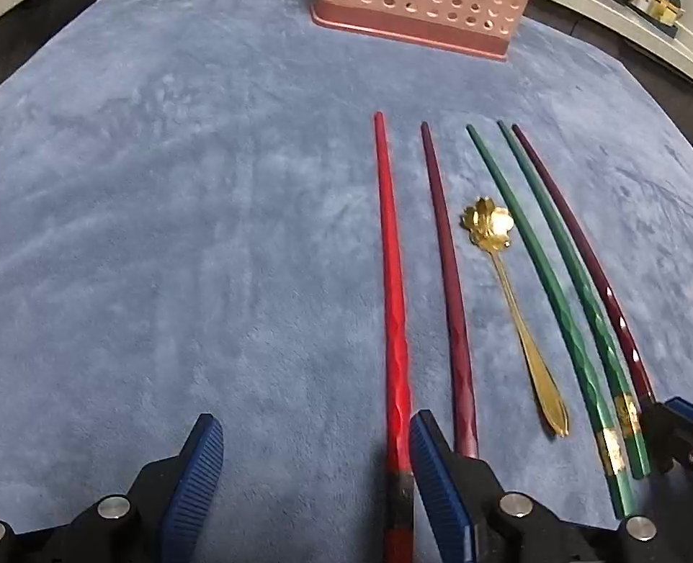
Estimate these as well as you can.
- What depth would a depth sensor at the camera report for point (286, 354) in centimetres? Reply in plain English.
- It's roughly 15.6 cm from the lens.
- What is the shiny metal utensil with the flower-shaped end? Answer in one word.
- spoon
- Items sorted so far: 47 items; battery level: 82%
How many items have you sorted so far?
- 47 items
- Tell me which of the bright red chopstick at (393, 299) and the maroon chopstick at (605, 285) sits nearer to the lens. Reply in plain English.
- The bright red chopstick, by the look of it.
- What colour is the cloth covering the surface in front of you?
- greyish blue
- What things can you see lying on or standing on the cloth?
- chopsticks, a spoon and a perforated basket
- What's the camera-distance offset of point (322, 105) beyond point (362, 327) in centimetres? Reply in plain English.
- Estimated 8.3 cm.
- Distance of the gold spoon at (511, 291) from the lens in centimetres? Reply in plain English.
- Looks like 19.6 cm.
